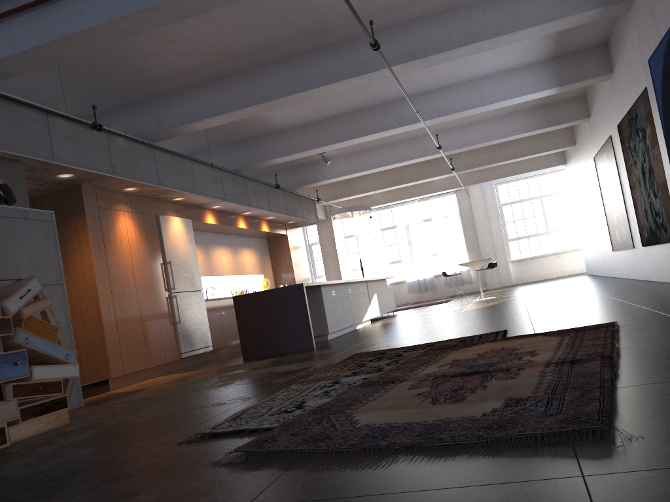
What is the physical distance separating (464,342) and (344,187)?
1160cm

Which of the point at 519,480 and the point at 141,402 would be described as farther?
the point at 141,402

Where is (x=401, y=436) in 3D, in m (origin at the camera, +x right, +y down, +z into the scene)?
(0.18, 0.74, 2.47)

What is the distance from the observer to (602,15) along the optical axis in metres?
7.07

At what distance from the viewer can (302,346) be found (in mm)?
8375

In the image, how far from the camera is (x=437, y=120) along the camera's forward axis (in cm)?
1039

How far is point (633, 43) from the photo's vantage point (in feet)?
26.2

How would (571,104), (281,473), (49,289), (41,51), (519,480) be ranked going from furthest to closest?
(571,104) → (49,289) → (41,51) → (281,473) → (519,480)

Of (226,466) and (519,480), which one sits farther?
(226,466)

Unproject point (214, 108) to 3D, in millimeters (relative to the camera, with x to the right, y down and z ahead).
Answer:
(-2043, -2176, 8134)

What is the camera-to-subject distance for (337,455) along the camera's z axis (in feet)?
7.94

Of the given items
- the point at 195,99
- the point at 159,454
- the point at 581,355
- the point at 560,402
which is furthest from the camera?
the point at 195,99

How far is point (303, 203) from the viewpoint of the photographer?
1448 cm

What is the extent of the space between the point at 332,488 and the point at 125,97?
7.59 meters

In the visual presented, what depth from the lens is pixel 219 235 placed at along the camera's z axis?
12.1 meters

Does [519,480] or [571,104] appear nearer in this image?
[519,480]

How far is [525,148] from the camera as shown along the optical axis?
50.6 ft

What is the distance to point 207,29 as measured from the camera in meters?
6.68

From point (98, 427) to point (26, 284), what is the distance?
140 centimetres

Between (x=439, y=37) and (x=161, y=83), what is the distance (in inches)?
149

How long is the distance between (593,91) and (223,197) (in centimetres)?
748

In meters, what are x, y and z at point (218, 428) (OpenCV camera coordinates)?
(-0.81, 0.95, 3.35)

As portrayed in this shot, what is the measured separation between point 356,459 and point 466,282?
19.2 metres
